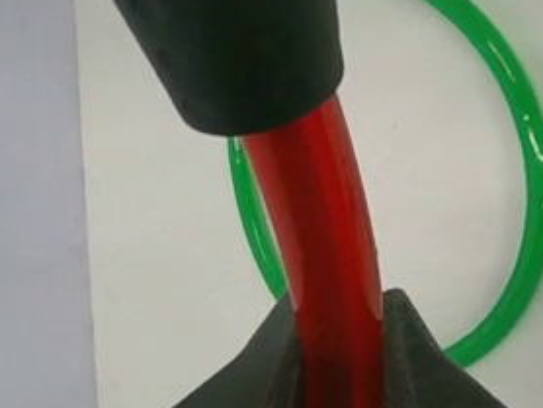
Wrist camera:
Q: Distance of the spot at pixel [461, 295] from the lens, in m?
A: 0.34 m
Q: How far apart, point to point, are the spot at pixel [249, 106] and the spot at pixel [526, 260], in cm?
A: 25 cm
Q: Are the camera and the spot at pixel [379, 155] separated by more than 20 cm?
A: yep
